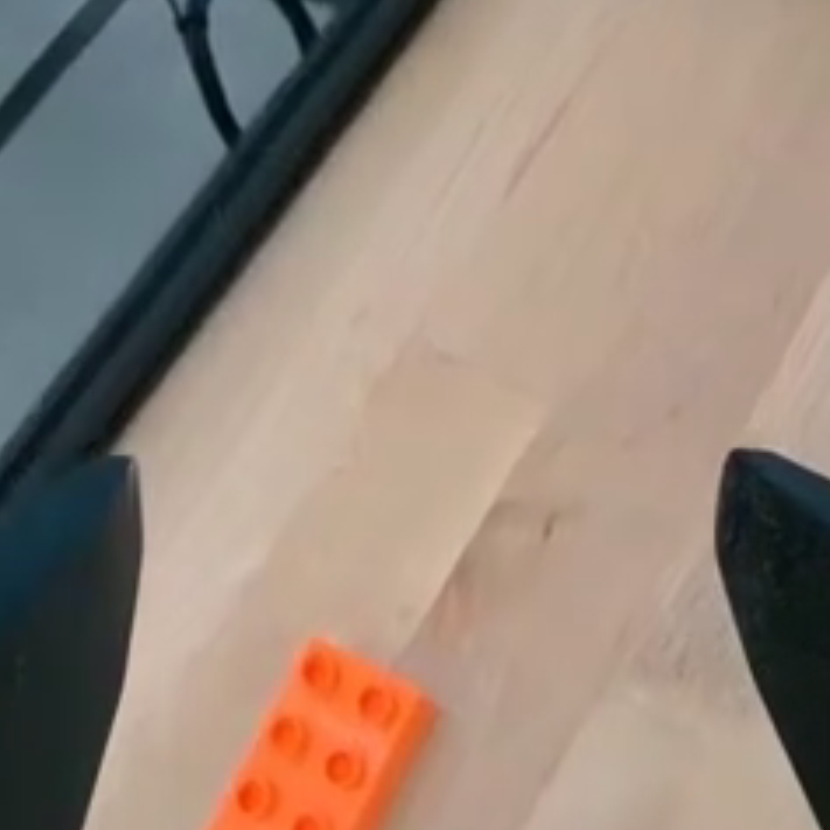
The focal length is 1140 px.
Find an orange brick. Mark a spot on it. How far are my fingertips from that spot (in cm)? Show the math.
Where the fingertips would meet: pixel (436, 525), depth ≈ 11.0 cm
Orange brick: pixel (306, 789), depth ≈ 26.1 cm
Ahead = object depth - fingertip depth = 26.1 - 11.0 = 15.1 cm
Right of the fingertips ≈ -1.6 cm
Down from the fingertips ≈ 8.8 cm
Straight-line distance = √(ahead² + right² + down²) = √(15.1² + (-1.6)² + 8.8²) = 17.6 cm
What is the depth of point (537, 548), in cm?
29.1
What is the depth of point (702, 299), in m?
0.310
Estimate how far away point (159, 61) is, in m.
1.702
